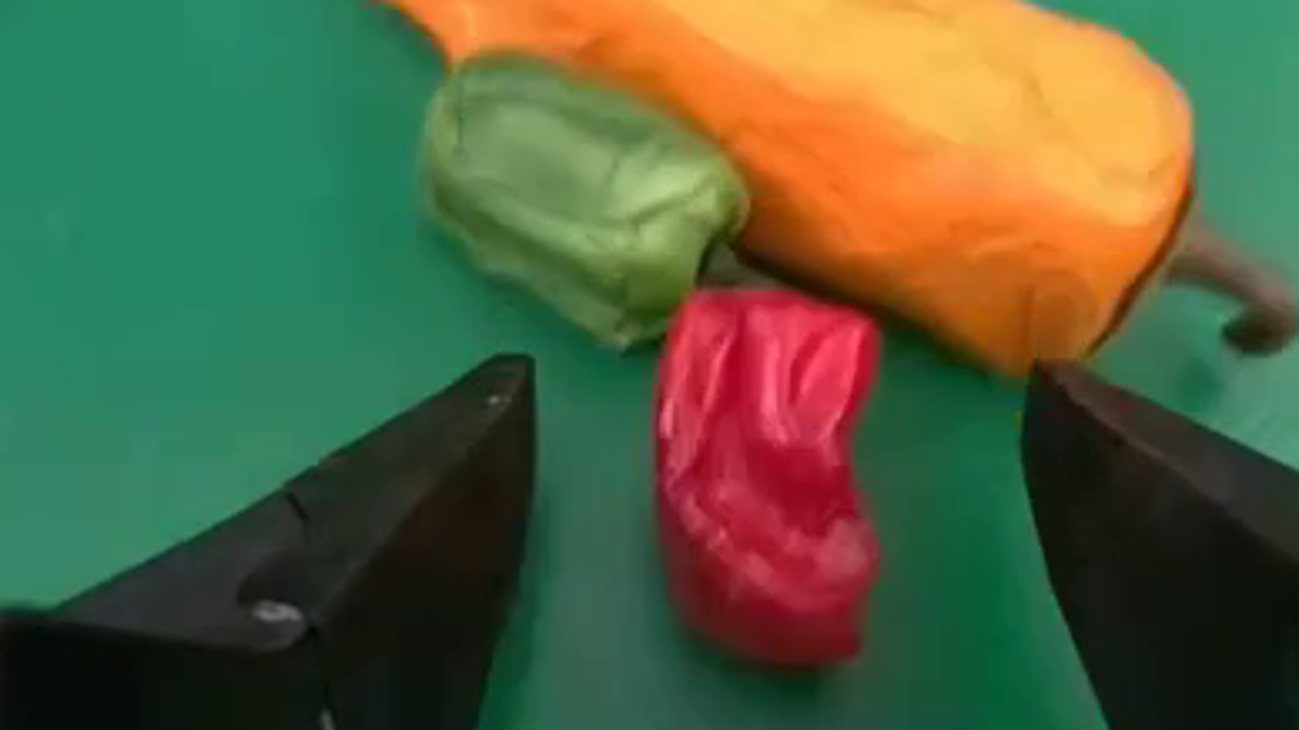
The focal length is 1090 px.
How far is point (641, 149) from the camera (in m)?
0.117
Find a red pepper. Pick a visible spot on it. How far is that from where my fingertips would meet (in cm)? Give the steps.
Where the fingertips would meet: at (775, 410), depth ≈ 11.0 cm
Red pepper: at (775, 356), depth ≈ 10.1 cm
Forward = object depth - fingertip depth = 10.1 - 11.0 = -0.9 cm
Right of the fingertips ≈ -0.1 cm
Down from the fingertips ≈ -0.6 cm
Straight-line distance = sqrt(forward^2 + right^2 + down^2) = sqrt((-0.9)^2 + (-0.1)^2 + (-0.6)^2) = 1.1 cm
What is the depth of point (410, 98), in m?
0.149
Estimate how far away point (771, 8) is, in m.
0.119
